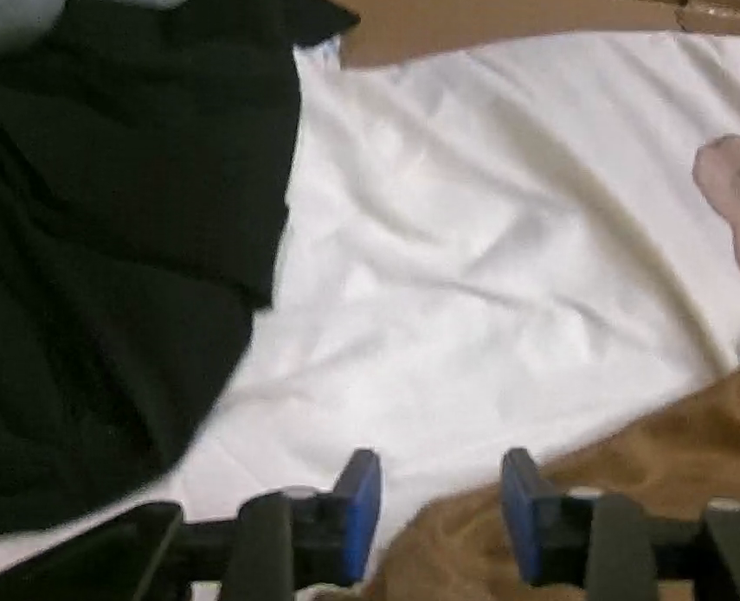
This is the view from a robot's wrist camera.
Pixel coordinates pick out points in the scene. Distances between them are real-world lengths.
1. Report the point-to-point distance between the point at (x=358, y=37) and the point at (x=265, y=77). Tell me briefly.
I'd say 7.0 inches.
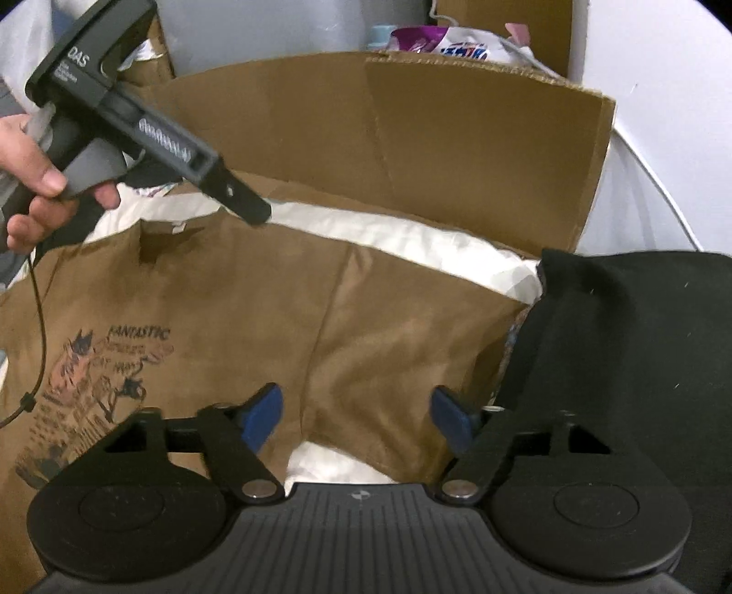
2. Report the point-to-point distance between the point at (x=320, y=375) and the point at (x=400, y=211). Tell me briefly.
I'd say 8.2 inches.
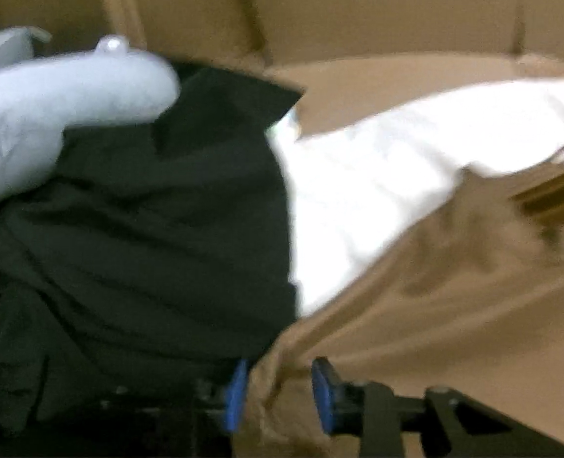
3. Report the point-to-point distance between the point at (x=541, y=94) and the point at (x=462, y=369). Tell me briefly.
I'd say 10.4 inches.
